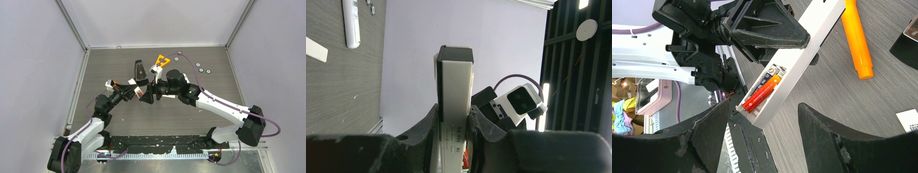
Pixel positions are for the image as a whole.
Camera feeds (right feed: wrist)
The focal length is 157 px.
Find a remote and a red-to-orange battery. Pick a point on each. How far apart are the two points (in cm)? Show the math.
Remote: at (799, 57), depth ~ 14.2 cm
Red-to-orange battery: at (761, 92), depth ~ 13.8 cm
Gap in the image plane ~ 4.7 cm
Depth gap = 14.2 - 13.8 = 0.4 cm
Straight-line distance = sqrt(gap in the image plane**2 + depth gap**2) = sqrt(4.7**2 + 0.4**2) = 4.7 cm
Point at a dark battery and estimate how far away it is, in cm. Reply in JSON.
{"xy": [768, 76], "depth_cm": 15.1}
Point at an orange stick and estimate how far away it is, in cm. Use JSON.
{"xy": [858, 39], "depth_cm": 32.2}
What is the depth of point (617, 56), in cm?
28.1
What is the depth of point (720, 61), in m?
0.42
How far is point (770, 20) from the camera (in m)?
0.16
